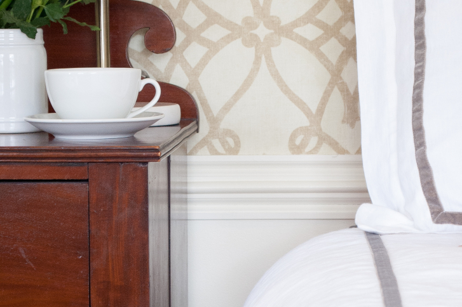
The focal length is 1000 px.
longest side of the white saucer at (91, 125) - 144mm.
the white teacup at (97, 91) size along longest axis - 126mm.
